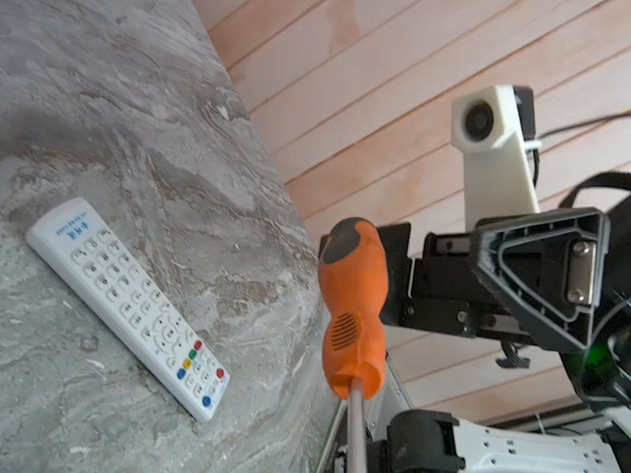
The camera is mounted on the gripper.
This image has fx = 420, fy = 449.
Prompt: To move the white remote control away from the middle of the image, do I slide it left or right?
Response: left

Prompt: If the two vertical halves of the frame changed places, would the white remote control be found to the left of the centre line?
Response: no

